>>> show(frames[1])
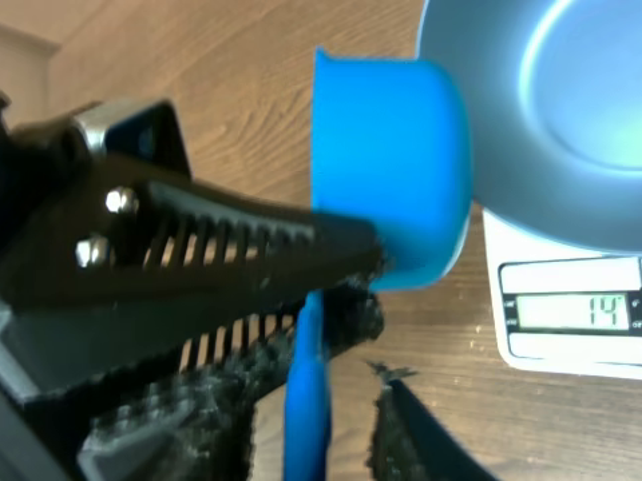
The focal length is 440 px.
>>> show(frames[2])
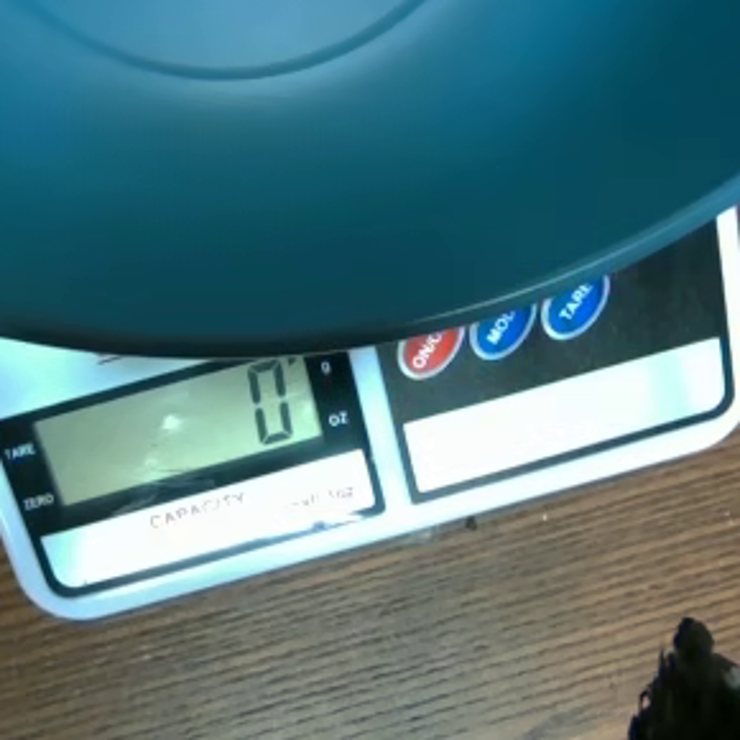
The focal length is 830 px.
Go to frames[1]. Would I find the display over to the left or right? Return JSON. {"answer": "right"}
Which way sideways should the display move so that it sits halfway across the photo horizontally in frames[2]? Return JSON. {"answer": "right"}
